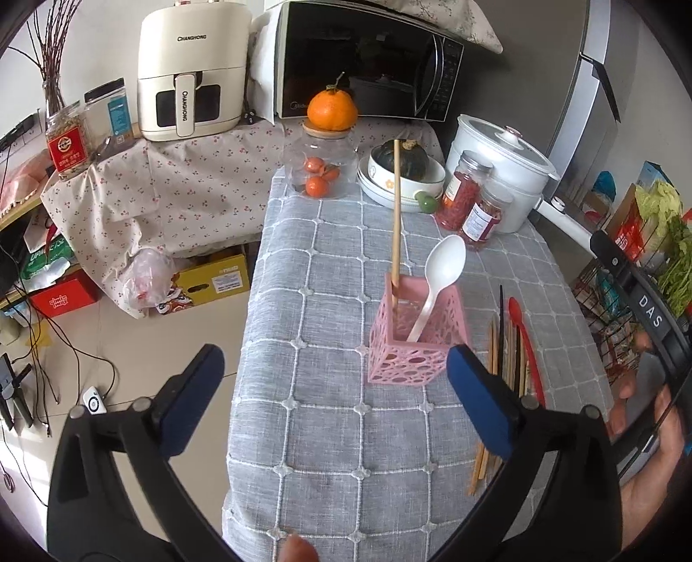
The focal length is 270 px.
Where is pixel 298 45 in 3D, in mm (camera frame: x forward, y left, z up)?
(328, 62, 390)

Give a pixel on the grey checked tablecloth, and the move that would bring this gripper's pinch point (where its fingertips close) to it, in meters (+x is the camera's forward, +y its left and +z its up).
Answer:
(337, 268), offset (0.230, -0.005, 0.040)

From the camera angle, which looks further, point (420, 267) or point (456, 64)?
point (456, 64)

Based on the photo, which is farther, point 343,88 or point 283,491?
point 343,88

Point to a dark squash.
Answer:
(406,172)

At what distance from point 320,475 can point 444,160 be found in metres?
0.82

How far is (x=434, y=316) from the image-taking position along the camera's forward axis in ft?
0.90

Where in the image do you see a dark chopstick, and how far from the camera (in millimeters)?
[501, 320], 333 millimeters

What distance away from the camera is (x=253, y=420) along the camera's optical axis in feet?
0.73

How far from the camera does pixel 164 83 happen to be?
1.014ft

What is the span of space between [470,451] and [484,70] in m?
0.92

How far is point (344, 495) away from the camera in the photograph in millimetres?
179

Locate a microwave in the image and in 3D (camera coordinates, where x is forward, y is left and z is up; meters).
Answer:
(363, 60), at (0.397, -0.057, 0.417)

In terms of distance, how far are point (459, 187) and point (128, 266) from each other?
0.72 meters

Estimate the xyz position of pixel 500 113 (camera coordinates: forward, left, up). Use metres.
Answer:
(0.559, -0.485, 0.466)

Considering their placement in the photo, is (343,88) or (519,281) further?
(343,88)

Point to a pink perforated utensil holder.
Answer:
[412, 341]

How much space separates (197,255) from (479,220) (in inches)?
23.23

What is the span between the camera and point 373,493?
0.600ft

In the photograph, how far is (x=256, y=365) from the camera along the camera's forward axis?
0.26 meters

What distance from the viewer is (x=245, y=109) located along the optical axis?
0.47 metres

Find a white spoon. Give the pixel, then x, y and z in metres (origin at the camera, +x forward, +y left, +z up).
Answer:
(437,281), at (0.231, -0.094, -0.008)

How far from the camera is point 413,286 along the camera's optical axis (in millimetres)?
242
